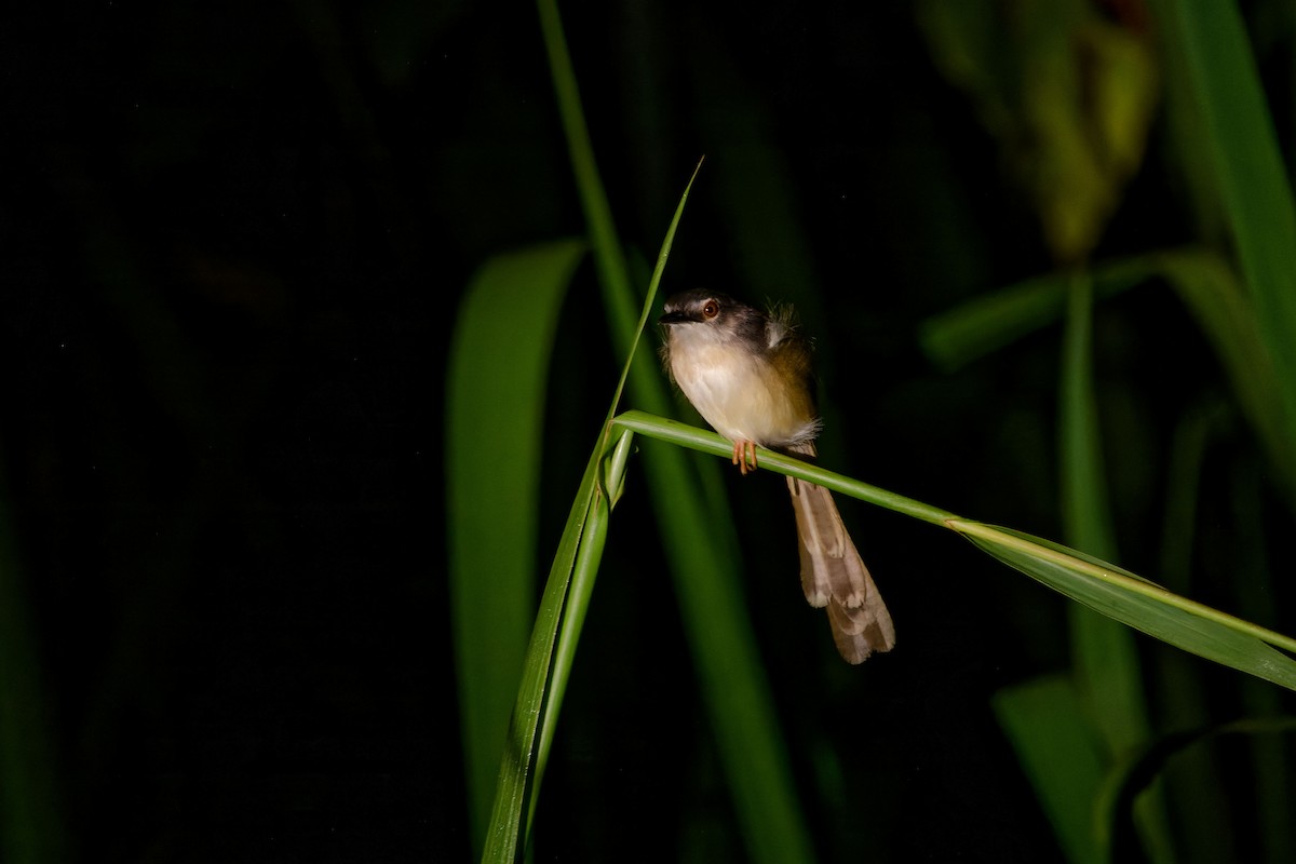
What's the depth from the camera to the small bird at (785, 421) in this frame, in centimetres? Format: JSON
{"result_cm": 29.7}
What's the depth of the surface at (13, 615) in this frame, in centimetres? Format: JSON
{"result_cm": 20.3}
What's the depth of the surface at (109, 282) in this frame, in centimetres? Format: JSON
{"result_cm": 29.0}
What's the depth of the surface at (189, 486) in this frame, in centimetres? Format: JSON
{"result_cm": 30.5}
